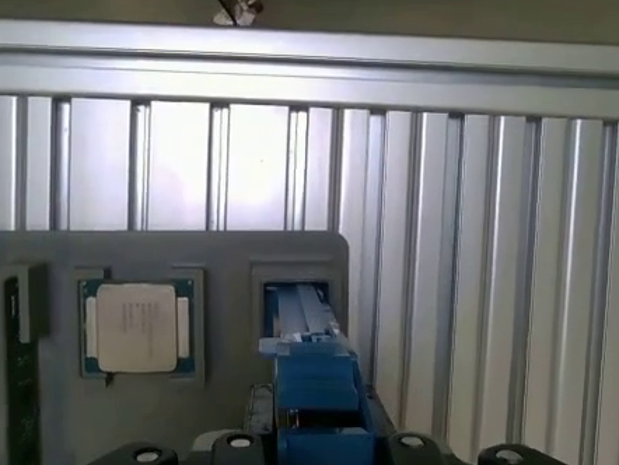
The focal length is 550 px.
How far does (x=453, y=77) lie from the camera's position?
0.28 metres

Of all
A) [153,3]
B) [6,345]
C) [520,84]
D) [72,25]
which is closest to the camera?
[6,345]

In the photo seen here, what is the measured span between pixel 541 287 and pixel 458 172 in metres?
0.07

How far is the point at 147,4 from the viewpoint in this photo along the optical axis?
41.52 inches

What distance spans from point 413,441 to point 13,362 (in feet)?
0.67

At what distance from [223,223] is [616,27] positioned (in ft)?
3.85

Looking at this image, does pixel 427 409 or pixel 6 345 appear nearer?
pixel 6 345

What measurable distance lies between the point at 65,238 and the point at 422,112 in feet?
0.62

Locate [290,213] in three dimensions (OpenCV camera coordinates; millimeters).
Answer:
(-10, -10, 279)

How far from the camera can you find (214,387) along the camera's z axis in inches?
10.73

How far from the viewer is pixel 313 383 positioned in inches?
5.07

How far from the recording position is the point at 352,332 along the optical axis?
0.28m

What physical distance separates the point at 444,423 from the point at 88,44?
0.865ft

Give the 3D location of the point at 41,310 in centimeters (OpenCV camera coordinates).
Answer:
(-12.7, 3.7, 25.2)

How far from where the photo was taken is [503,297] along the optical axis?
11.48 inches

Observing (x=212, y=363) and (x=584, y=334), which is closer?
(x=212, y=363)

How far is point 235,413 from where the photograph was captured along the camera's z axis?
0.27 meters

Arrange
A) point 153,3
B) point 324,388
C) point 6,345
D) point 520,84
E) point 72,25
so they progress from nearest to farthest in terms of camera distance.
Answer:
point 324,388, point 6,345, point 72,25, point 520,84, point 153,3

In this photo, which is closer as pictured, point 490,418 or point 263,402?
point 263,402

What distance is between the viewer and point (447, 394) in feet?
0.95

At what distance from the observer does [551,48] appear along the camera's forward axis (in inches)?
11.24

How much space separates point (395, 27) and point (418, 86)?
0.89 metres

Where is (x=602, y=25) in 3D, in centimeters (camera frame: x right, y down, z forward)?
(59.2, -41.8, 114.8)
